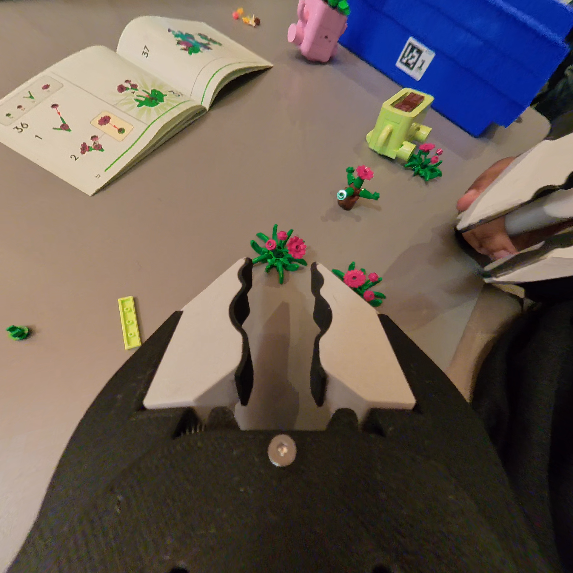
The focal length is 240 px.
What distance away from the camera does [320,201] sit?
0.729 feet

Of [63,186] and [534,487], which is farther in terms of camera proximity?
[63,186]

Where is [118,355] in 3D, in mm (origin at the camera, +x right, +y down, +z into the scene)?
(-96, 39, 137)

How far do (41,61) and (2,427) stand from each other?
0.291 meters

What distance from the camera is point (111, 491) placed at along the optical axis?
4.5cm

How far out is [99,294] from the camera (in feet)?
0.485

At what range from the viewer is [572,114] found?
12.5cm

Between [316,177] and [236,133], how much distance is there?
0.088 meters

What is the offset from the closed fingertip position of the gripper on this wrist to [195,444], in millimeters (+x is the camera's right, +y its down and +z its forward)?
(-19, 48, -102)

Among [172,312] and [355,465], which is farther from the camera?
[172,312]

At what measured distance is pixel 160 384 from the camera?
0.220 ft

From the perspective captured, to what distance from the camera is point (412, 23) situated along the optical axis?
296 mm

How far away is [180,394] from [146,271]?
121 millimetres

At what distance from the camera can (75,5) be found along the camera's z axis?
251mm

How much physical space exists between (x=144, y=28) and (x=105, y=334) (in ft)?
0.945

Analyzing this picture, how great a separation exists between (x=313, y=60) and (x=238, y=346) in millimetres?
398

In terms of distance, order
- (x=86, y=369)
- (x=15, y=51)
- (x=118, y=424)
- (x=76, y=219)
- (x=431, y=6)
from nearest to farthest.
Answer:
(x=118, y=424) < (x=86, y=369) < (x=76, y=219) < (x=15, y=51) < (x=431, y=6)

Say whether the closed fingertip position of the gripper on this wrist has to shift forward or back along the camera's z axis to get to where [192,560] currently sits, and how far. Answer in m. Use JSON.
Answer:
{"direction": "back", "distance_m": 0.115}

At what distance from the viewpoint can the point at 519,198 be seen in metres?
0.112

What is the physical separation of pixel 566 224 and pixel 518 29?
0.795 ft

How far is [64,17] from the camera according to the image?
239 mm

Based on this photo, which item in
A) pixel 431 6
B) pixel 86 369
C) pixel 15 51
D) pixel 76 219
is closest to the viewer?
pixel 86 369

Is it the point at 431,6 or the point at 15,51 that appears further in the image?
the point at 431,6

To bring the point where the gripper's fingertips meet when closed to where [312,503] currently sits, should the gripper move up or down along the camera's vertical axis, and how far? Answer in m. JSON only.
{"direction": "down", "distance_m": 0.053}

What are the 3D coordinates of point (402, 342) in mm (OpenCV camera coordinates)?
(39, 19, 81)

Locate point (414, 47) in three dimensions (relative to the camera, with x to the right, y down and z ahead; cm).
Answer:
(16.5, -30.8, 31.0)

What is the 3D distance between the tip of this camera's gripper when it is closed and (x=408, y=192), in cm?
18.7
